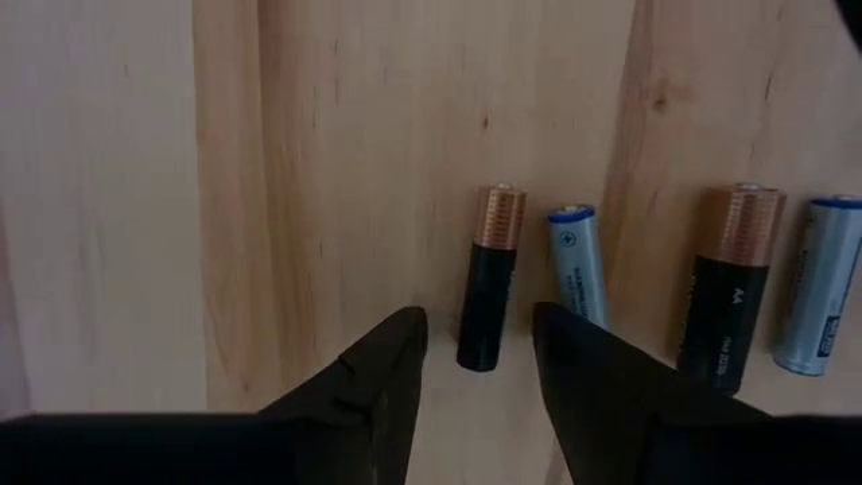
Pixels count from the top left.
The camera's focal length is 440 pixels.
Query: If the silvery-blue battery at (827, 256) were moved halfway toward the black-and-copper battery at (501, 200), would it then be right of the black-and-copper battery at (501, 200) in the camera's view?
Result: yes
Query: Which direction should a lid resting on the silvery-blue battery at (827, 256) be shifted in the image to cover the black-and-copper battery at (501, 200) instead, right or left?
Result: left
